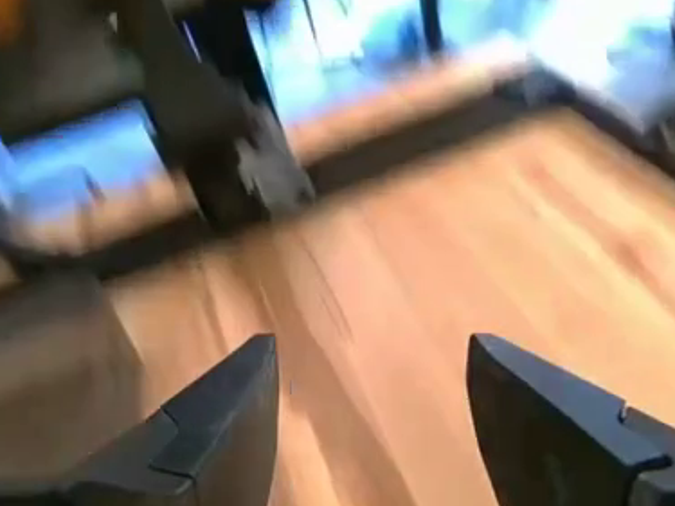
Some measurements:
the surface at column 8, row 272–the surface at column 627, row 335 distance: 574 millimetres
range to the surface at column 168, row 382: 471 millimetres
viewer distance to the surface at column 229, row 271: 556 millimetres
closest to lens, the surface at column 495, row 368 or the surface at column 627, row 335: the surface at column 495, row 368
